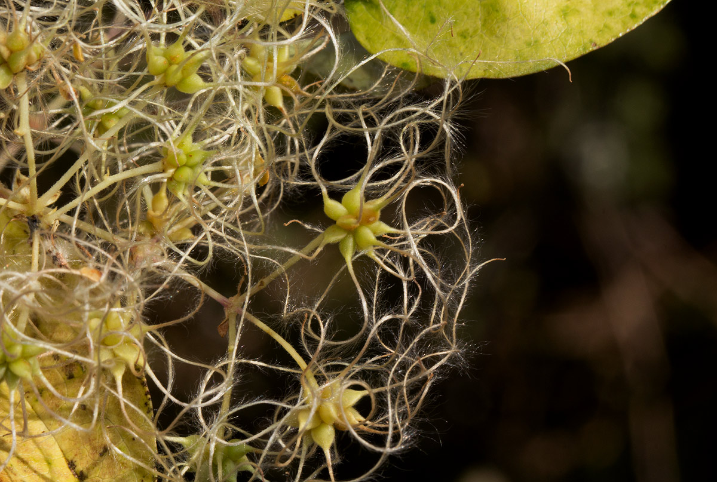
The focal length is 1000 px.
- the green immature fruit seen at (x=355, y=223) distance from lens (m): 0.119
- camera depth of the thin green stem seen at (x=26, y=136) (m): 0.110
- straight-line distance the green immature fruit seen at (x=355, y=223) to the thin green stem seen at (x=26, y=136) (m): 0.039
